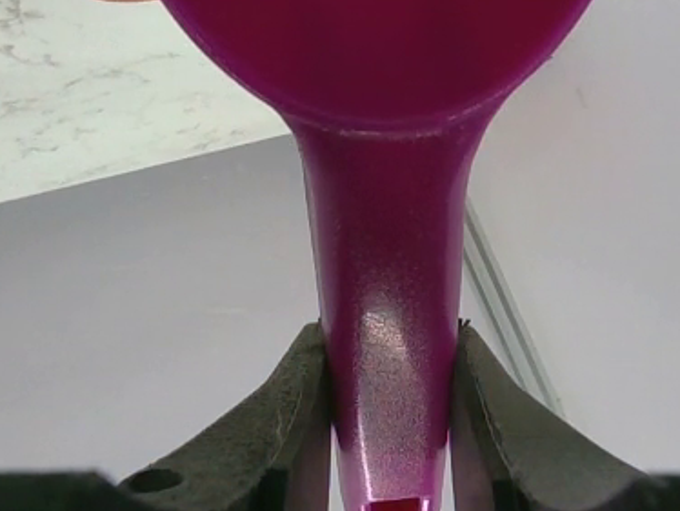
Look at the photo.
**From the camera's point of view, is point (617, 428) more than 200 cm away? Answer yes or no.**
no

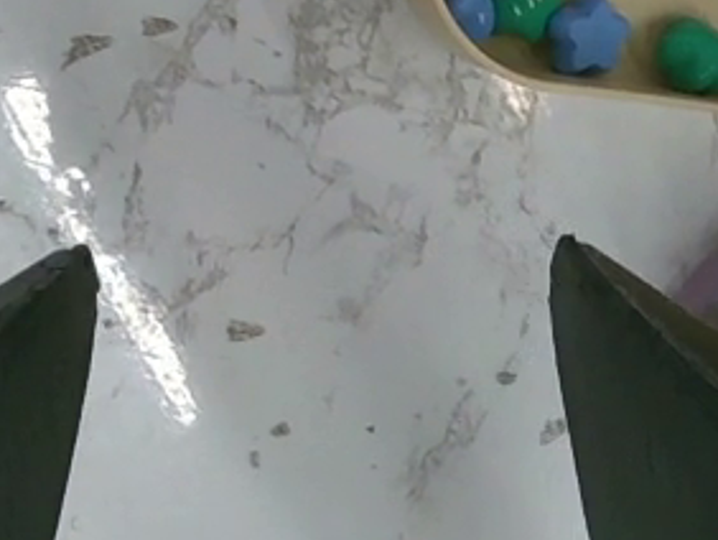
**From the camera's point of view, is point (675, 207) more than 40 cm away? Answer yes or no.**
no

